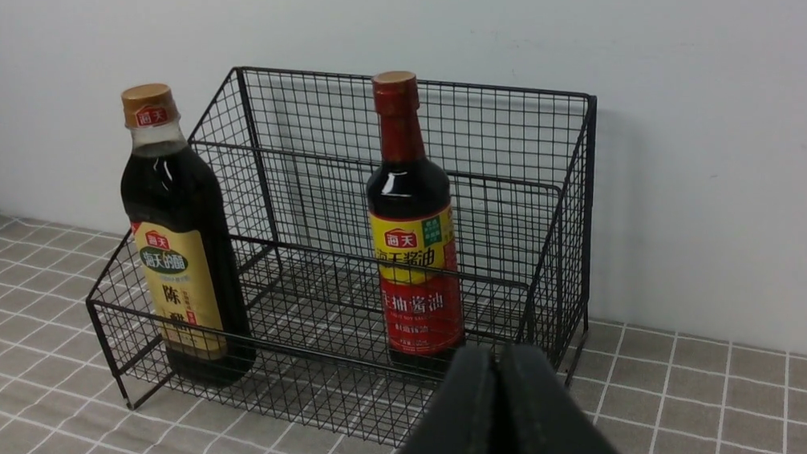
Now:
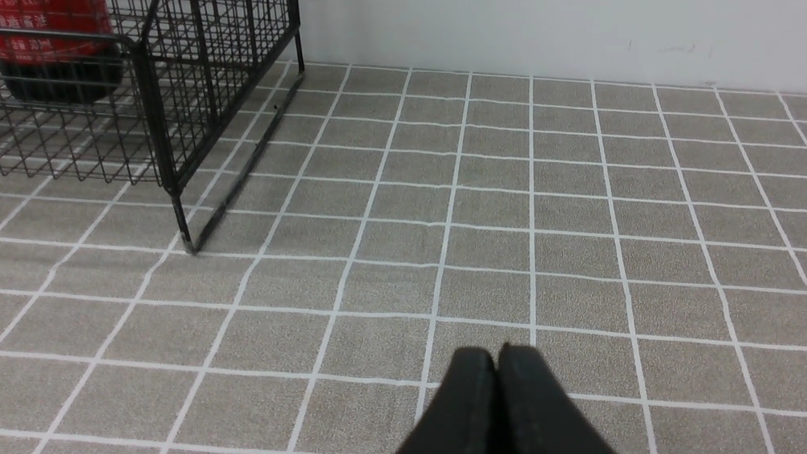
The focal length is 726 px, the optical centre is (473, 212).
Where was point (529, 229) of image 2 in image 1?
out of view
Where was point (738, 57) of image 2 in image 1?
out of view
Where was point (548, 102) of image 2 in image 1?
[802, 386]
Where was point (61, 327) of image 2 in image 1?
out of view
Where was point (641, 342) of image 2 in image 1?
out of view
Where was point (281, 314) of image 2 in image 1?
out of view
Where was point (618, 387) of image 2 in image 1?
out of view
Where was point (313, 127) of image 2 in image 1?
[595, 393]
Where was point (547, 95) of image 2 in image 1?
[802, 378]
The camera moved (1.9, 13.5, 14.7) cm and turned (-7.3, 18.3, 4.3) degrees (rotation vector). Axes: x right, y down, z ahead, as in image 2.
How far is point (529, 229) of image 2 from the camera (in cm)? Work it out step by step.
In image 1: out of view, so can't triangulate
Depth ≈ 42.1 cm
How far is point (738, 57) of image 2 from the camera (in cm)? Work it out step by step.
In image 1: out of view, so can't triangulate
Depth ≈ 57.2 cm
